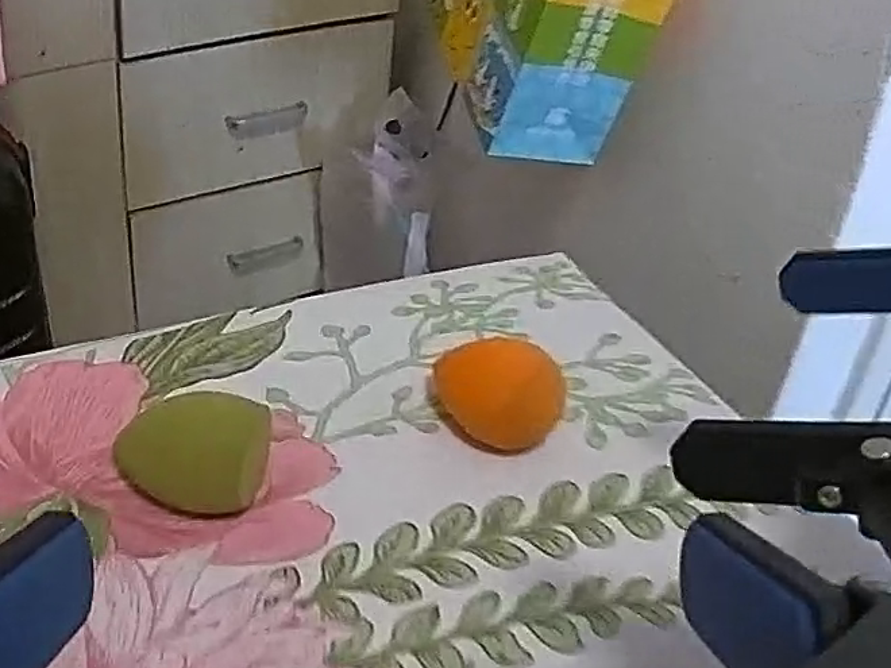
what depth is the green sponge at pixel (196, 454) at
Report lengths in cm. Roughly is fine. 31 cm, roughly.
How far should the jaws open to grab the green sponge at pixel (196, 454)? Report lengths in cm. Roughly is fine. 5 cm
